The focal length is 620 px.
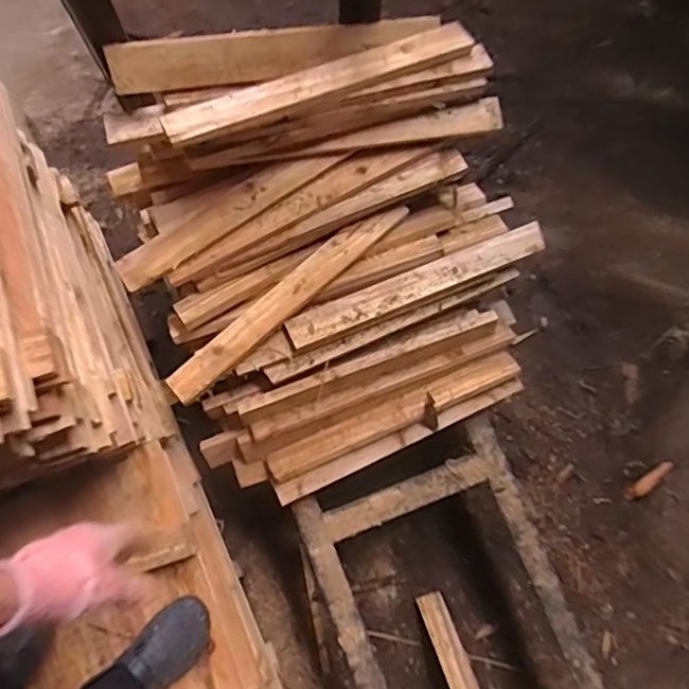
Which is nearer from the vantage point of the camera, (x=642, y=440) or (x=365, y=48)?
(x=365, y=48)

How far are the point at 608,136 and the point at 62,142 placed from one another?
1.335 m

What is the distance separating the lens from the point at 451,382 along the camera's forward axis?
44.64 inches

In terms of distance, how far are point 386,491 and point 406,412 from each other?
16.1 centimetres

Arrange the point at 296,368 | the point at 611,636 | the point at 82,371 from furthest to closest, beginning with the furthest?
the point at 611,636, the point at 296,368, the point at 82,371

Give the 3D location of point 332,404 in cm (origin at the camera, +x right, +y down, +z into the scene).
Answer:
(-2.2, 10.6, 109.5)

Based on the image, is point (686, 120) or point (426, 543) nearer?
point (426, 543)

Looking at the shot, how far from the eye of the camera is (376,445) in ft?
3.638

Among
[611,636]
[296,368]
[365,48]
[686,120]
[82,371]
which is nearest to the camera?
[82,371]

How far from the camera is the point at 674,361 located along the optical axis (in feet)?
4.679

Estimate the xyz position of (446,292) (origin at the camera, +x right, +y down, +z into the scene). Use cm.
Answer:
(17.5, -9.0, 105.9)

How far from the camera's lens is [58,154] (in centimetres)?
149.1

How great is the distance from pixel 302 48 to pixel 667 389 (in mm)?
1088

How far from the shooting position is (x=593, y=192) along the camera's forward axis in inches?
58.56

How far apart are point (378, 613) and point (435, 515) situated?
0.233 metres

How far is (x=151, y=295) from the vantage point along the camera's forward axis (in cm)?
140.8

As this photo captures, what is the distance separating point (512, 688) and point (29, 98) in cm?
175.2

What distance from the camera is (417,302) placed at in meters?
1.054

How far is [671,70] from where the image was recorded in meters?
1.553

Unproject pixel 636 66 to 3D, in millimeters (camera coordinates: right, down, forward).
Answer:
(738, -703, 1563)

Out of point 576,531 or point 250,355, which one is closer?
point 250,355

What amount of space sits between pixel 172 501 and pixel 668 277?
1.221 m

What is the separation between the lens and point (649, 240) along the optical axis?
149.0cm
